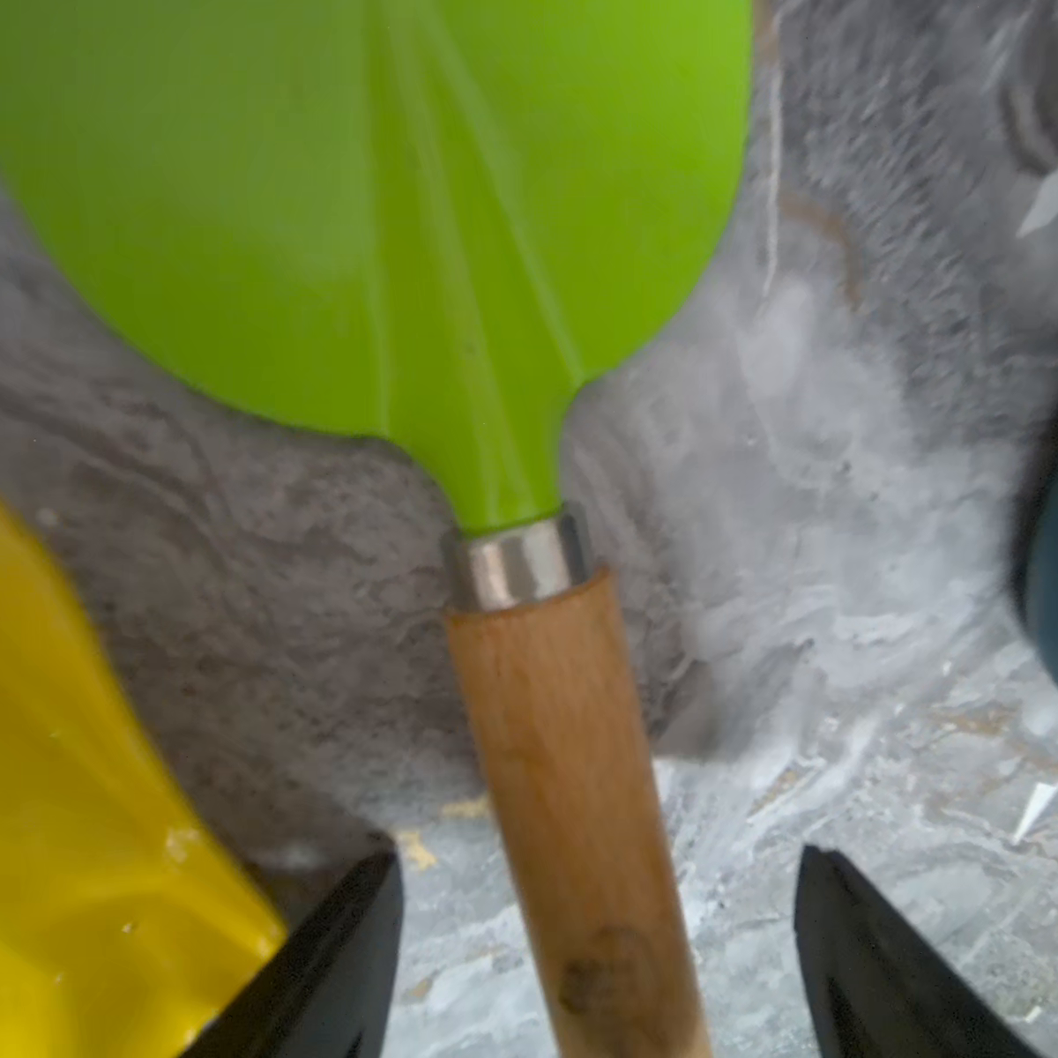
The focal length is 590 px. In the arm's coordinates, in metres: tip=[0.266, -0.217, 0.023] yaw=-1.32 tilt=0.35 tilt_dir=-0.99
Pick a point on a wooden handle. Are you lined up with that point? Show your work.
Wooden handle: pixel (634, 1019)
Going straight down, the gripper lands at: (598, 876)
Gap right in the image ≈ -0.003 m
Gap up in the image ≈ 0.001 m
Image right, in the arm's axes = (cos(yaw), sin(yaw)) = (cos(-1.32), sin(-1.32)) = (0.248, -0.969)
Image up, in the arm's axes = (-sin(yaw), cos(yaw)) = (0.969, 0.248)
Move = gap right × image right + gap up × image up = -0.003 × (0.248, -0.969) + 0.001 × (0.969, 0.248) = (0.000, 0.003) m
Goal = tip + move = (0.266, -0.217) + (0.000, 0.003) = (0.266, -0.214) m
Distance to move = √(0.000² + 0.003²) = 0.003 m
Lined up (within 0.02 m)? 0.003 < 0.02, so yes
